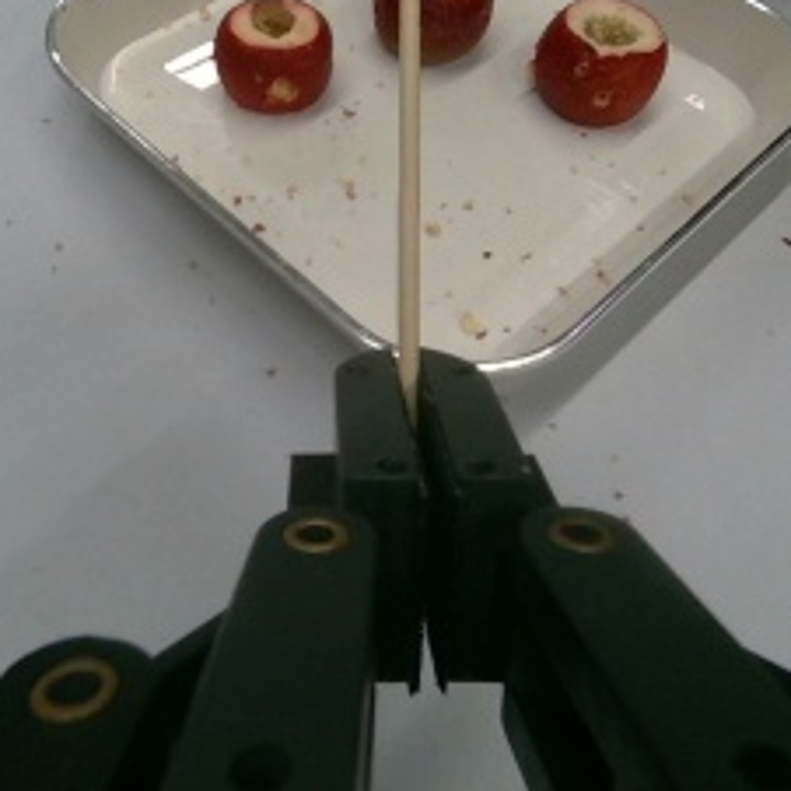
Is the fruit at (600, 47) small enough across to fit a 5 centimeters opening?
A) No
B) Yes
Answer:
B) Yes
